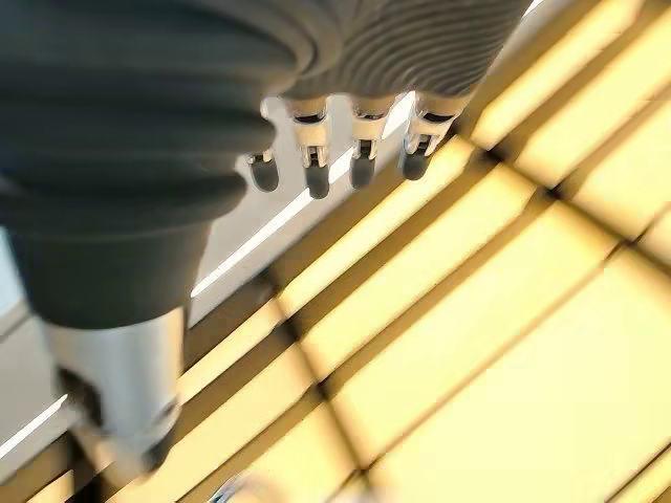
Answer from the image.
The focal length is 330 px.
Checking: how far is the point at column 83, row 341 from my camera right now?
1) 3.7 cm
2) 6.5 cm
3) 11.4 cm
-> 2)
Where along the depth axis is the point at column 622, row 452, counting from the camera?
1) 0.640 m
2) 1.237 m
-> 1)
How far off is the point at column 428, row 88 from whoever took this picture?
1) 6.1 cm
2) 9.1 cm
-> 2)
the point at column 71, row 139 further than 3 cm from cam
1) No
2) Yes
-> 2)
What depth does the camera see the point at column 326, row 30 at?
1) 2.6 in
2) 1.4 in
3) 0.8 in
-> 1)
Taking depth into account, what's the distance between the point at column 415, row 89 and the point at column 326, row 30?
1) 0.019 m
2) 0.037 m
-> 2)
